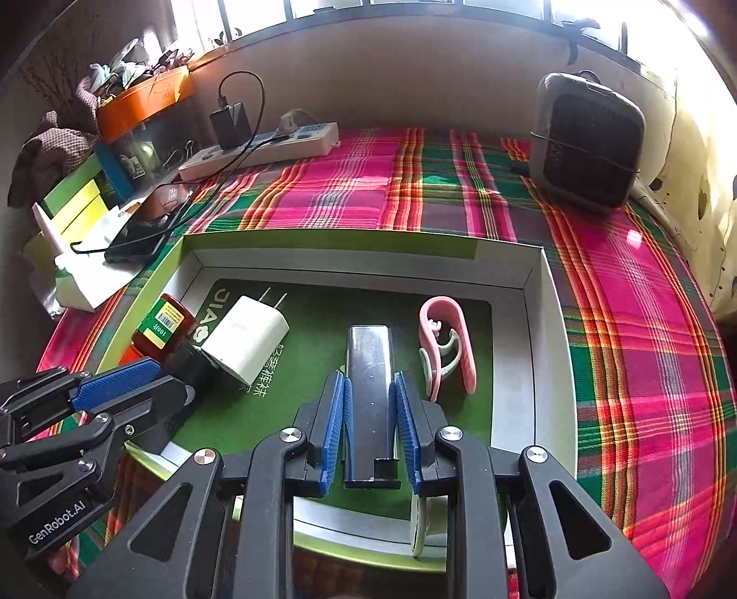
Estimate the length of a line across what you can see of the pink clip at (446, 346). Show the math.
True span ≈ 2.3 cm
Opposite edges: (419, 351), (469, 343)
Span in pixels = sqrt((469 - 419)^2 + (351 - 343)^2) = 51 px
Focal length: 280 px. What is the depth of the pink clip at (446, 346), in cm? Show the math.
Distance from the camera = focal length * true span / span in pixels = 280 * 2.3 / 51 = 12.6 cm
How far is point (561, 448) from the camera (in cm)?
8.0
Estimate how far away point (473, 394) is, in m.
0.123
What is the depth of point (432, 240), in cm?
14.3
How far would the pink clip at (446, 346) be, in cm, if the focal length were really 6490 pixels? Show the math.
Distance from the camera = focal length * true span / span in pixels = 6490 * 2.3 / 51 = 292.7 cm
